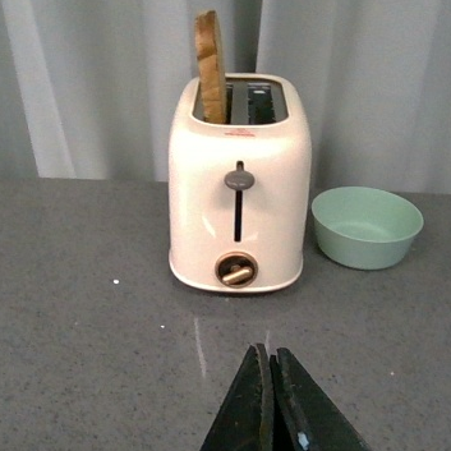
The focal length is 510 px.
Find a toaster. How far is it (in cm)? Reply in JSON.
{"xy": [238, 173], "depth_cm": 40.4}
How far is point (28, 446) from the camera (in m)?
0.359
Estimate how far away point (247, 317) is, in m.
0.480
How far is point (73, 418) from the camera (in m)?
0.380
